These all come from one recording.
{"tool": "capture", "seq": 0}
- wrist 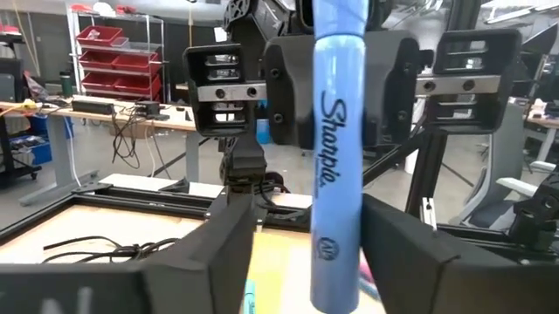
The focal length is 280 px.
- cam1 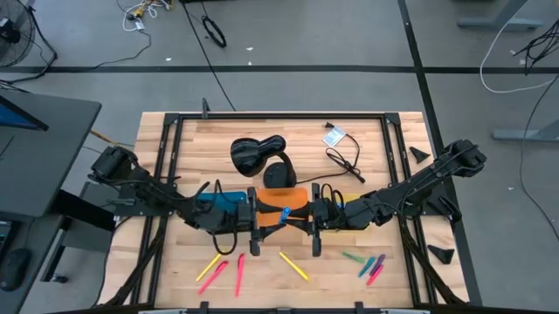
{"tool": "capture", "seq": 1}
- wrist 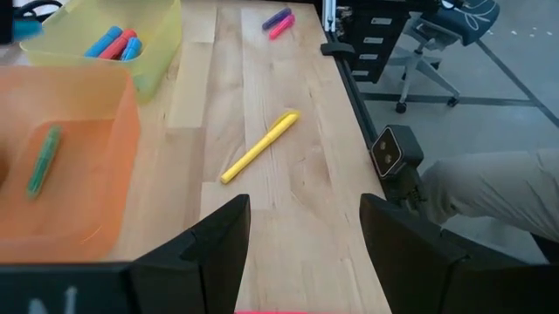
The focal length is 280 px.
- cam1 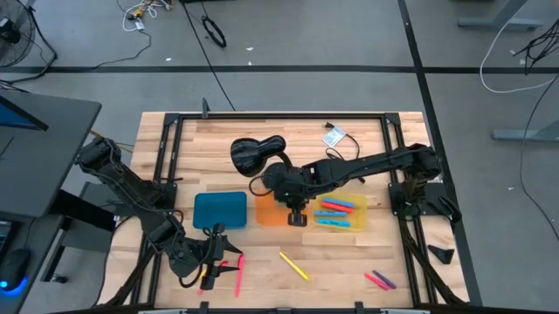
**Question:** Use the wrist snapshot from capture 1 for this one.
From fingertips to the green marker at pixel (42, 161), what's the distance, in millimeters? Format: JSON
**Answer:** {"answer_mm": 303}

